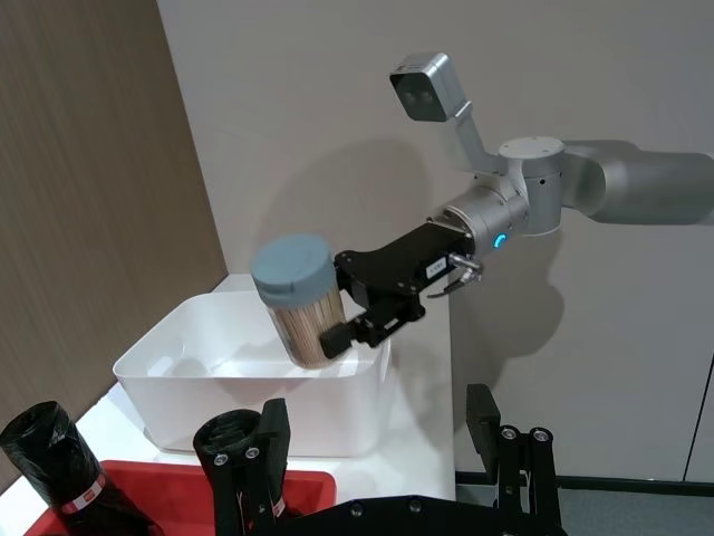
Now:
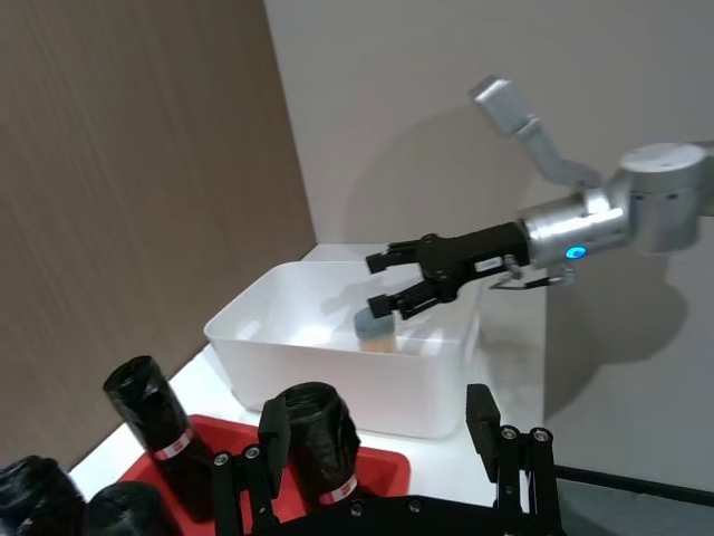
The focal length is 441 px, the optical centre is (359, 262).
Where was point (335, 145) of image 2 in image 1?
[244, 175]
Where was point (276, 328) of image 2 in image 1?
[190, 362]
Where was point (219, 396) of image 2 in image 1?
[129, 439]
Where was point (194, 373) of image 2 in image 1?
[99, 417]
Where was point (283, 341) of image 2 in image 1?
[199, 374]
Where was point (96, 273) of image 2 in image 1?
out of view
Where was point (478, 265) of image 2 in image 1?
moved
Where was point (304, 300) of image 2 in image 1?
[218, 332]
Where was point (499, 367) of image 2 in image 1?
[410, 382]
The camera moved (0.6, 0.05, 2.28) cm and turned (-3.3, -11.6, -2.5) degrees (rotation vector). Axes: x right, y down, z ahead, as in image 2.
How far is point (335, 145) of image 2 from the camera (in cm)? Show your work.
In image 1: (244, 175)
Lens distortion: small
Corrected for the turn = (244, 175) rotated by (3.3, 11.6, 2.5) degrees = (339, 148)
Shift in x = 339 - 335 = 4 px, too small to triangulate
Depth ≈ 88.8 cm
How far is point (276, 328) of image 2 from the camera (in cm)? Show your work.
In image 1: (190, 362)
Lens distortion: small
Corrected for the turn = (190, 362) rotated by (3.3, 11.6, 2.5) degrees = (284, 326)
Shift in x = 284 - 276 = 8 px, too small to triangulate
Depth ≈ 62.6 cm
